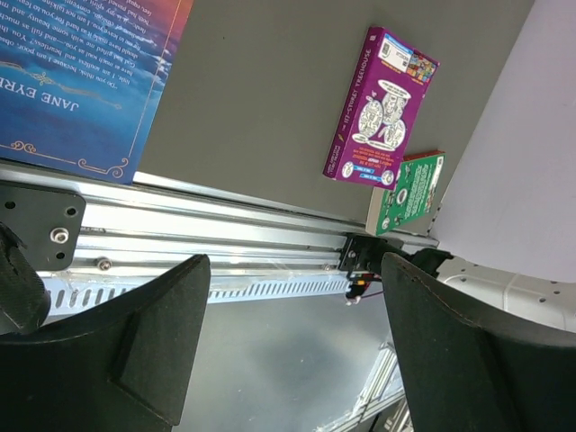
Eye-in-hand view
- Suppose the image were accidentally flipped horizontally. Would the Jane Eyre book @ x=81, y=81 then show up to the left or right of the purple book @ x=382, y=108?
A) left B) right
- B)
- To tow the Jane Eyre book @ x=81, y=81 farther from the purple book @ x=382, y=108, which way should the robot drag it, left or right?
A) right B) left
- B)
